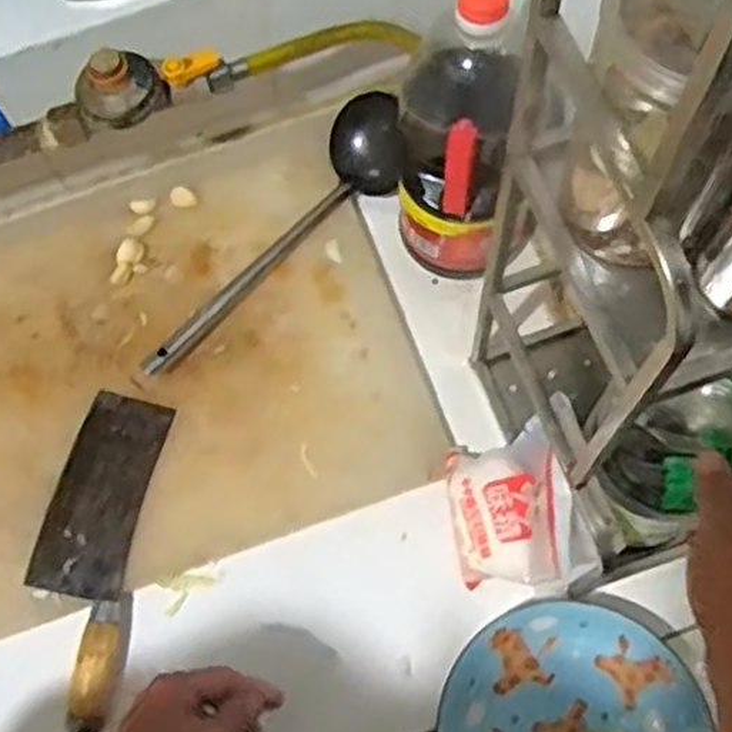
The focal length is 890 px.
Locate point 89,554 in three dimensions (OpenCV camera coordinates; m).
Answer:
(-0.228, 0.155, 0.730)

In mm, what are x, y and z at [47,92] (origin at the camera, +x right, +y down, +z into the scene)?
(-250, -215, 694)

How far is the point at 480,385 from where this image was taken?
782mm

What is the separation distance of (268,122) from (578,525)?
467mm

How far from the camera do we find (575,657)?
0.695 meters

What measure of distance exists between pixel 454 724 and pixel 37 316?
49.6 centimetres

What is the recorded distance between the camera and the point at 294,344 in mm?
782

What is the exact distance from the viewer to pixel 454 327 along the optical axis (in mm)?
796

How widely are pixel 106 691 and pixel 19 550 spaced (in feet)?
0.450

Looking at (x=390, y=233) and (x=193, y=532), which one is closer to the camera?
(x=193, y=532)

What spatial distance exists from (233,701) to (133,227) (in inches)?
17.39

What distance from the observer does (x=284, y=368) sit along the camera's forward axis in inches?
30.49

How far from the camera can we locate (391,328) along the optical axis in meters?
0.784

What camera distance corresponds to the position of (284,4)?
68.7 cm

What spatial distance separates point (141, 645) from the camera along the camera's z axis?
0.723m

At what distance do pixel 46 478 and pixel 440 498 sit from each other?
1.081 ft

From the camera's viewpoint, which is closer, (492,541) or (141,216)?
(492,541)

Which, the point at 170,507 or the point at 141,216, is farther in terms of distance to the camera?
the point at 141,216

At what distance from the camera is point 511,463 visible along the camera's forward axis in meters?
0.689

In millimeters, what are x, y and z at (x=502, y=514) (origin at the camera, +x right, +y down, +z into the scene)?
(105, 114, 688)

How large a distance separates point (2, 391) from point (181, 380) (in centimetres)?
15.5
